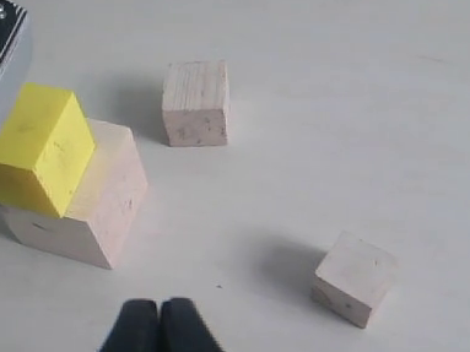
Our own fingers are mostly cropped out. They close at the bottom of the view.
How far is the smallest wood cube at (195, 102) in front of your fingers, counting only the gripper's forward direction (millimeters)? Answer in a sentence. Along where the gripper points, the separation between its tips and the smallest wood cube at (195, 102) is 357mm.
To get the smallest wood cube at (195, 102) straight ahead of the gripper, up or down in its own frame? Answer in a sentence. In the gripper's frame, pointing straight at the smallest wood cube at (195, 102) requires the gripper to move down.
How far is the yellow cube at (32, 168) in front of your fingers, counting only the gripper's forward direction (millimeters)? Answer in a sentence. Along where the gripper points, the separation between its tips and the yellow cube at (32, 168) is 230mm.
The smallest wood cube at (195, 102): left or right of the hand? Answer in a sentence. To grasp the smallest wood cube at (195, 102), the jaws have to slide right.
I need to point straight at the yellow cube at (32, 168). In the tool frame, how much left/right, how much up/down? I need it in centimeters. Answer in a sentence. The alignment correction needed for the yellow cube at (32, 168) in the end effector's frame is 6.8cm to the left and 4.5cm down.
